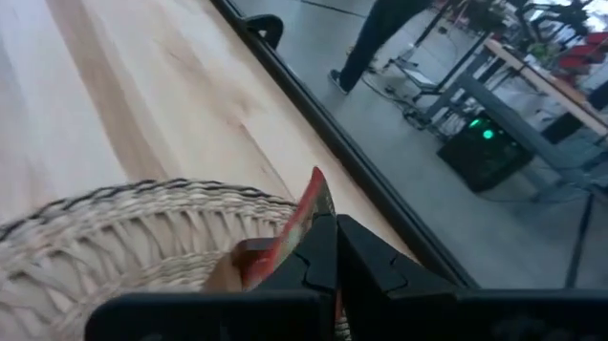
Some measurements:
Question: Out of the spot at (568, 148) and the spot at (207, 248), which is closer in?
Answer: spot at (207, 248)

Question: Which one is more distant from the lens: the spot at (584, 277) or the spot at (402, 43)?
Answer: spot at (402, 43)

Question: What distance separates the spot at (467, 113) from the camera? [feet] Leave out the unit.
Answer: 8.5

